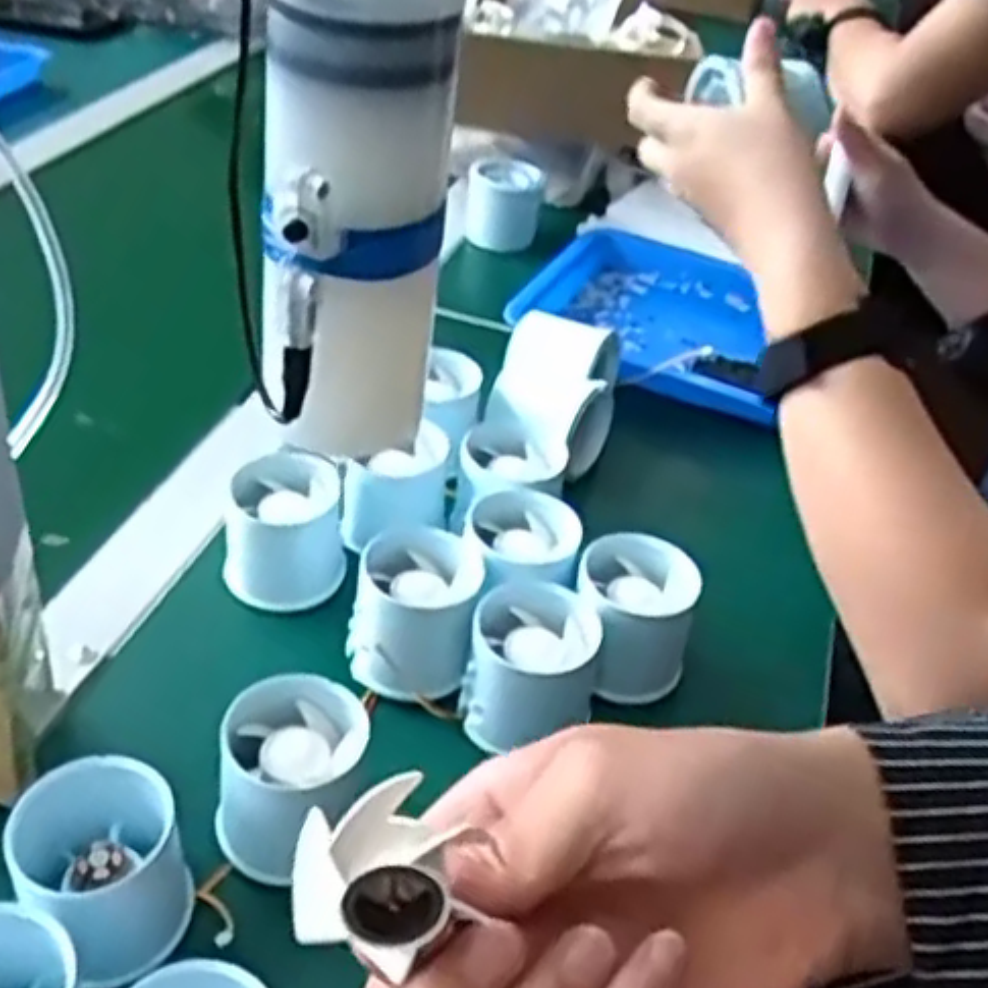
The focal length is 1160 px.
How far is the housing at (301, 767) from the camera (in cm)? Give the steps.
Endpoints: (288, 673), (288, 887)
Physical span ~ 7.8 cm
Span in the image = 887 - 673 = 214 px
Distance from the camera = focal length * physical span / span in the image = 1160 * 7.8 / 214 = 42.3 cm
